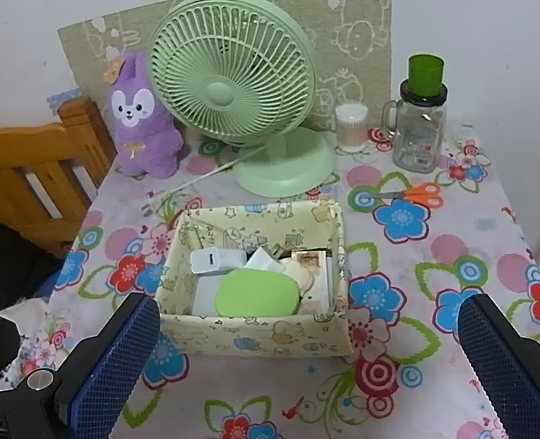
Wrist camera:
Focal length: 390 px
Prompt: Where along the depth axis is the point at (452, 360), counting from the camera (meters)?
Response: 0.385 m

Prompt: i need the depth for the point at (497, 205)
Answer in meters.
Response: 0.522 m

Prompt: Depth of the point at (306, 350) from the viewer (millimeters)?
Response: 394 mm

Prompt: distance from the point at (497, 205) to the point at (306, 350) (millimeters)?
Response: 369 mm

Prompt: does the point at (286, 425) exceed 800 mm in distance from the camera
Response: no

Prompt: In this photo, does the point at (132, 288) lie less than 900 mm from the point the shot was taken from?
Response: yes

